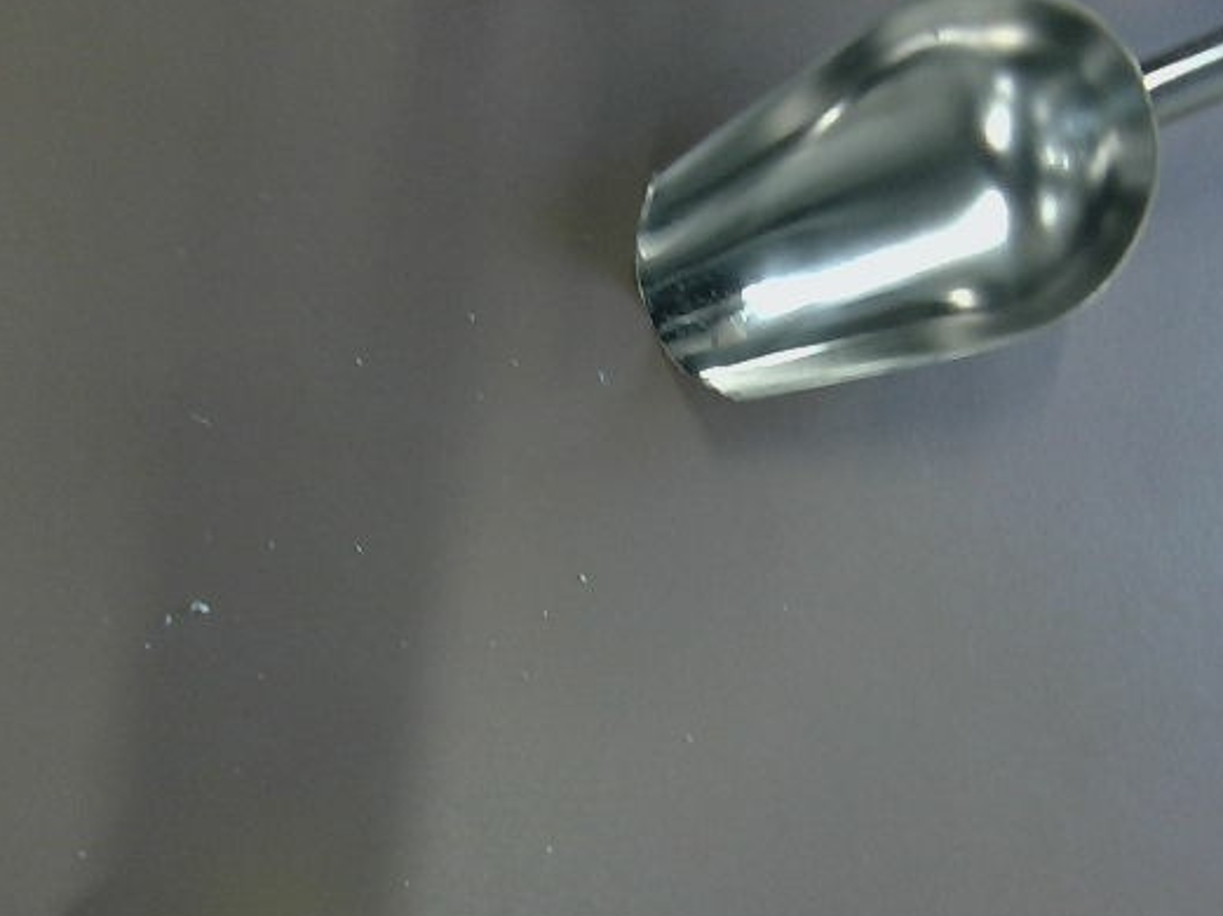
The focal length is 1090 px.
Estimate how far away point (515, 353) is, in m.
0.339
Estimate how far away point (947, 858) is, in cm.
35.4
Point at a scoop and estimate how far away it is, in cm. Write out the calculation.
Position in the image: (902, 186)
Opposite edges: (926, 1), (1105, 283)
Size in the image = sqrt((1105 - 926)^2 + (283 - 1)^2) = 334 px
Actual size ≈ 9.4 cm
Depth = focal length * actual size / size in the image = 1090 * 9.4 / 334 = 30.7 cm
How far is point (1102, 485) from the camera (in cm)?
35.0
